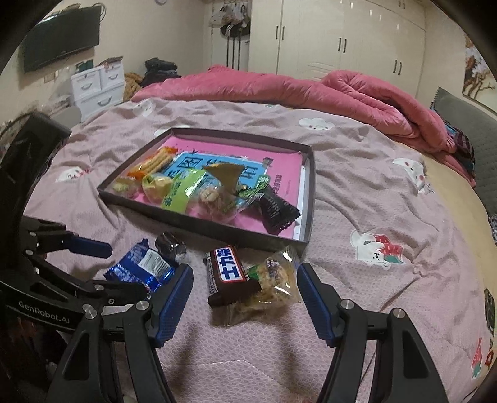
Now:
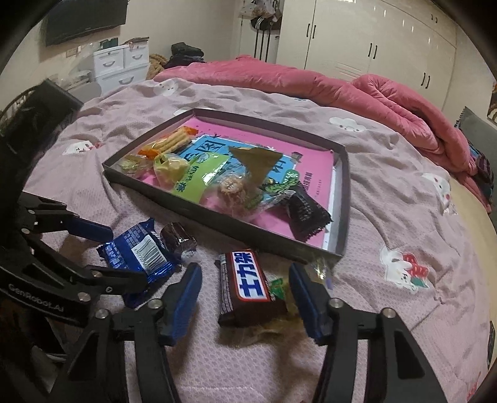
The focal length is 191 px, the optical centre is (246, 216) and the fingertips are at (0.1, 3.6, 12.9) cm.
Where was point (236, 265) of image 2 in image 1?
[218, 258]
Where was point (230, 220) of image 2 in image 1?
[212, 224]
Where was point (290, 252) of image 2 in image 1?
[264, 245]
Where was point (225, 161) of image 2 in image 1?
[203, 174]
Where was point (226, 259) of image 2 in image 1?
[210, 255]
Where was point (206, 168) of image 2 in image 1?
[187, 182]
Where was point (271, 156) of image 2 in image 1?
[237, 168]
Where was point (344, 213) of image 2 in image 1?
[310, 207]
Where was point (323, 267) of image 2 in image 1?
[290, 253]
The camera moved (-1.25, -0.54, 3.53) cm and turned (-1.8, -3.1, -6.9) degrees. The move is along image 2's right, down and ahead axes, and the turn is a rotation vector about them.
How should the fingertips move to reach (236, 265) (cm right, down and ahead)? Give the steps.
Match in image 1: (218, 258)
Lens distortion: small
Corrected for the turn = (218, 258) rotated by (1.8, 3.1, 6.9) degrees = (224, 248)
Shift in y = 248 − 265 = -17 px
Pixels from centre = 248 − 216 = 32 px
Depth = (focal length × move down − pixels from centre × move ahead) ÷ shift = (191 × (-0.54) − 32 × 3.53) ÷ (-17) = (-103.14 − 112.96) ÷ (-17) = -216.1 ÷ (-17) = 12.7 cm
Right of the camera = (x − centre x) × depth ÷ focal length = (236 − 246) × 12.7 ÷ 191 = -0.7 cm
Down from the camera = (y − centre y) × depth ÷ focal length = (265 − 216) × 12.7 ÷ 191 = 3.3 cm
Offset = (right, down, depth) − fingertips = (-0.7, 3.3, 12.7) − (0.1, 3.6, 12.9) = (-0.8, -0.3, -0.2) cm
Would closing now pinch that exact spot? yes
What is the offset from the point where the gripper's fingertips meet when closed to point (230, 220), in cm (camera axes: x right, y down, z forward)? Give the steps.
Match in image 1: (212, 224)
Lens distortion: small
Corrected for the turn = (212, 224) rotated by (1.8, 3.1, 6.9) degrees = (222, 214)
Shift in x = 222 − 230 = -8 px, too small to triangulate
Depth ≈ 15.8 cm
Right of the camera = (x − centre x) × depth ÷ focal length = (230 − 246) × 15.8 ÷ 191 = -1.3 cm
Down from the camera = (y − centre y) × depth ÷ focal length = (220 − 216) × 15.8 ÷ 191 = 0.3 cm
Offset = (right, down, depth) − fingertips = (-1.3, 0.3, 15.8) − (0.1, 3.6, 12.9) = (-1.4, -3.3, 2.9) cm
Would closing now pinch that exact spot? no
